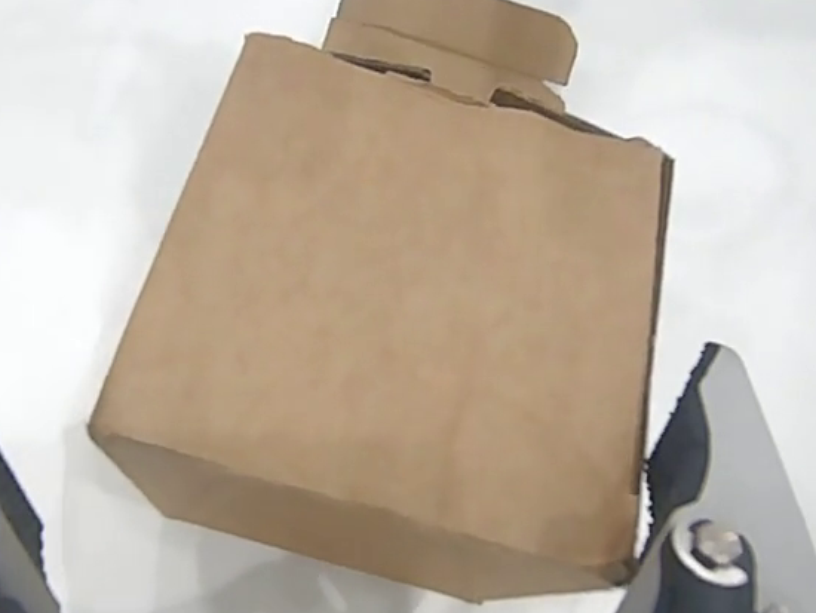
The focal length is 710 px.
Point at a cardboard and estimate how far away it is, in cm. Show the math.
Pixel: (387, 345)
Edge pixels: (174, 214), (652, 345)
Span in pixels = √((652 - 174)² + (345 - 214)²) = 496 px
Real span ≈ 7.9 cm
Distance = focal length · real span / span in pixels = 710 · 7.9 / 496 = 11.3 cm
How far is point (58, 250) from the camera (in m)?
0.195
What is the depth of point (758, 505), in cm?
9.1
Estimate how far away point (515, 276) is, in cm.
11.0
